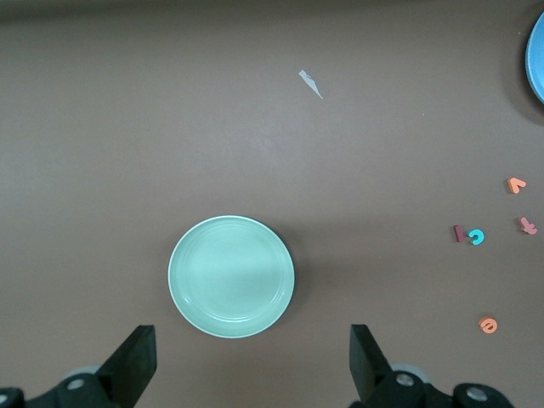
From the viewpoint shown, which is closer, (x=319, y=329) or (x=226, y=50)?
(x=226, y=50)

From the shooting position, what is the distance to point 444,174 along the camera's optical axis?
524 mm

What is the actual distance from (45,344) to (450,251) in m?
0.694

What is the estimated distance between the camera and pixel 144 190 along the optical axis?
0.530 m

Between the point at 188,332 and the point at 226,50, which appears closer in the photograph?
the point at 226,50

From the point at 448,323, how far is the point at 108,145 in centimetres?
62.7

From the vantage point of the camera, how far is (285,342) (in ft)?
1.798

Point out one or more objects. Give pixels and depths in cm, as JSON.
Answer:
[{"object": "empty green plate", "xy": [231, 276], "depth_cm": 53.3}]

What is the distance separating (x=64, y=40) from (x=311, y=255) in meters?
0.518

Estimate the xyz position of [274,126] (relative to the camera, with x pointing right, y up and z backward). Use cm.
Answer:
(-0.1, 12.9, -52.0)

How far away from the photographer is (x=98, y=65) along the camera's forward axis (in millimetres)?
515

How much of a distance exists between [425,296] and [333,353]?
0.587 feet

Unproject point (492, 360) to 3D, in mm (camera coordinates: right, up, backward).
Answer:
(365, -257, -547)

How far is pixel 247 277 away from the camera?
20.97 inches

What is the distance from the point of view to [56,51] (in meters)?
0.514

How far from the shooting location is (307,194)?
20.80 inches

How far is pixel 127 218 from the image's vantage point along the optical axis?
0.534m
